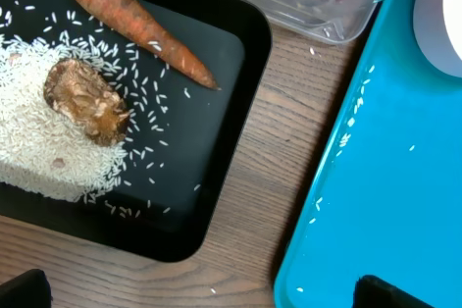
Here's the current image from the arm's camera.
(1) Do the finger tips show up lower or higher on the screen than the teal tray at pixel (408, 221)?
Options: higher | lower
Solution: lower
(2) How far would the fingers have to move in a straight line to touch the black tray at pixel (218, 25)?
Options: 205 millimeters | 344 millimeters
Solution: 205 millimeters
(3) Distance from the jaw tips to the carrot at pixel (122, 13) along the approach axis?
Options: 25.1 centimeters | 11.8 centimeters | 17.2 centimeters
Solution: 17.2 centimeters
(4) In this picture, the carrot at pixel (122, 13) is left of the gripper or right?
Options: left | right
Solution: left
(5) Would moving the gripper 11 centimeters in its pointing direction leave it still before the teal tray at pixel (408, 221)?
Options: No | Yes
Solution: Yes
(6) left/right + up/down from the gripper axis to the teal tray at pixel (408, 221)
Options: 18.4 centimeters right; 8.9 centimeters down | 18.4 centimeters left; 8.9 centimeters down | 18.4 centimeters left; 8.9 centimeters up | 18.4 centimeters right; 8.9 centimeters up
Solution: 18.4 centimeters right; 8.9 centimeters down
